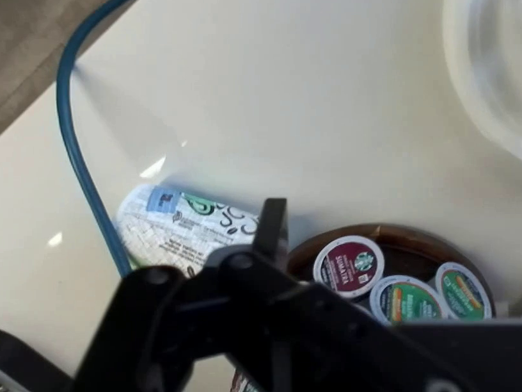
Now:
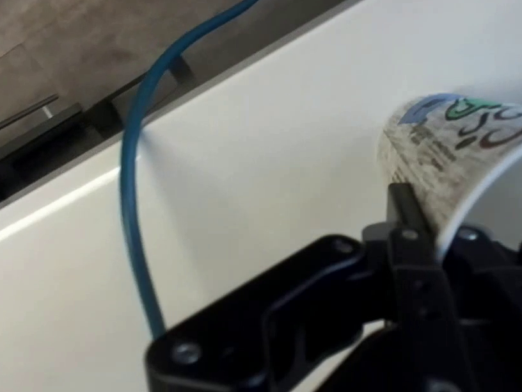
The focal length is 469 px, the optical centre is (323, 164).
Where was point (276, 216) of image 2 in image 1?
[194, 121]
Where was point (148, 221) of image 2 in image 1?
[99, 137]
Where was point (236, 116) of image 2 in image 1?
[142, 37]
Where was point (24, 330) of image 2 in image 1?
[34, 244]
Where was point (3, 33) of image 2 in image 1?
[47, 35]
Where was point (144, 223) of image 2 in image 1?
[97, 140]
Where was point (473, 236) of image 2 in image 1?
on the gripper
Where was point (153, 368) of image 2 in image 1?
on the gripper
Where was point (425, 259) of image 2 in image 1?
on the gripper
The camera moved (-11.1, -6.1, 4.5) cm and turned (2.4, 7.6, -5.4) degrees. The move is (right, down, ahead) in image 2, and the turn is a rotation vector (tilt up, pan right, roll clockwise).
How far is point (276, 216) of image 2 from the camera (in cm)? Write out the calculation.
Same point in image 1: (194, 121)
Lens distortion: small
Without the rotation = (194, 121) rotated by (-2.4, -7.6, 5.4) degrees = (129, 124)
Parallax in x = 129 − 276 = -147 px
Pixels from centre = 129 − 323 = -194 px
Depth = (focal length × move right − pixels from centre × move ahead) / parallax = (469 × (-11.1) − (-194) × 4.5) / (-147) = (-5205.9 − (-873)) / (-147) = -4332.9 / (-147) = 29.5 cm
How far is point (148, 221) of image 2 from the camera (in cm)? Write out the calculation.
Same point in image 1: (99, 137)
Lens distortion: small
Without the rotation = (99, 137) rotated by (-2.4, -7.6, 5.4) degrees = (21, 130)
Parallax in x = 21 − 148 = -127 px
Pixels from centre = 21 − 323 = -302 px
Depth = (focal length × move right − pixels from centre × move ahead) / parallax = (469 × (-11.1) − (-302) × 4.5) / (-127) = (-5205.9 − (-1359)) / (-127) = -3846.9 / (-127) = 30.3 cm
